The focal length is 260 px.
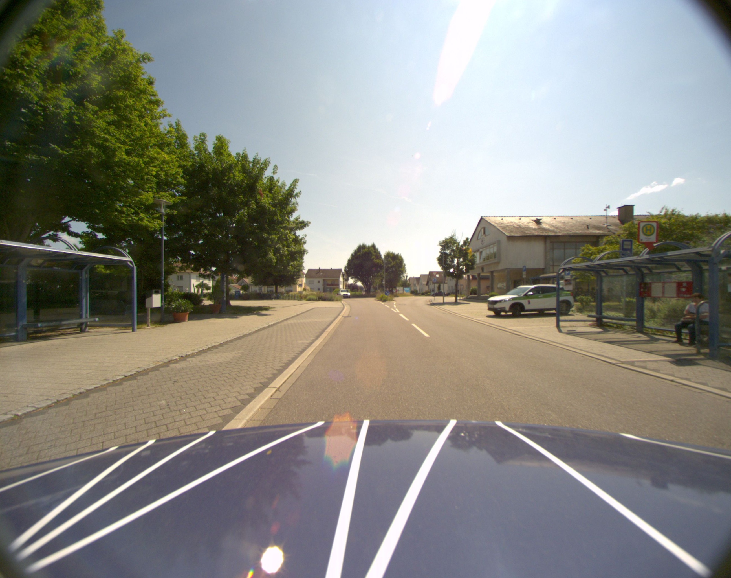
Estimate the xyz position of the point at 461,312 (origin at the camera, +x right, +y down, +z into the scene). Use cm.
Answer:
(632, 138, 1710)

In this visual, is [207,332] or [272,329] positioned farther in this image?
[272,329]

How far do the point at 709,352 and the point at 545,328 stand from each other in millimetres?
4648

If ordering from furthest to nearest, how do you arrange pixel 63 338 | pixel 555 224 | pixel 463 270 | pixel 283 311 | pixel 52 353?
1. pixel 555 224
2. pixel 463 270
3. pixel 283 311
4. pixel 63 338
5. pixel 52 353

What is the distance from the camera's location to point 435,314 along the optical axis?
15966 millimetres

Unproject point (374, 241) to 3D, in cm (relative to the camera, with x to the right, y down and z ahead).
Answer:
(153, -1031, 5222)

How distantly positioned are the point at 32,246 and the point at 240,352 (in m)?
7.74

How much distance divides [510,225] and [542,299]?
21.0 m

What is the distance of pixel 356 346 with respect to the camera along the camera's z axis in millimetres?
7556

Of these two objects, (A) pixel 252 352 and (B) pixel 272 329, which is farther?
(B) pixel 272 329

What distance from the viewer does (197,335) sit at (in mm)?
8436

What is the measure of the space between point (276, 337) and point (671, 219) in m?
20.8

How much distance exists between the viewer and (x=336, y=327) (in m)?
11.3

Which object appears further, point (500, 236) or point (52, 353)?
point (500, 236)

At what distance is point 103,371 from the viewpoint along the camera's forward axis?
15.7 ft

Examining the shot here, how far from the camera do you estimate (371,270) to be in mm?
48736

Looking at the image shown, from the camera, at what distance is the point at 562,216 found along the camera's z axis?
34.0 metres

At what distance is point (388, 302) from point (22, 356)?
79.9 feet

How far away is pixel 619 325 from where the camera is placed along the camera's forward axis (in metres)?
8.97

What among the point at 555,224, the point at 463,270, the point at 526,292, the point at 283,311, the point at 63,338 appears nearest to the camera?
the point at 63,338

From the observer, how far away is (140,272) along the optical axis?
16522 millimetres

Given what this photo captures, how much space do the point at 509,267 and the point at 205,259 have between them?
1139 inches

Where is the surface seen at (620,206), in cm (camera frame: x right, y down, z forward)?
(3202, -1079, 3240)
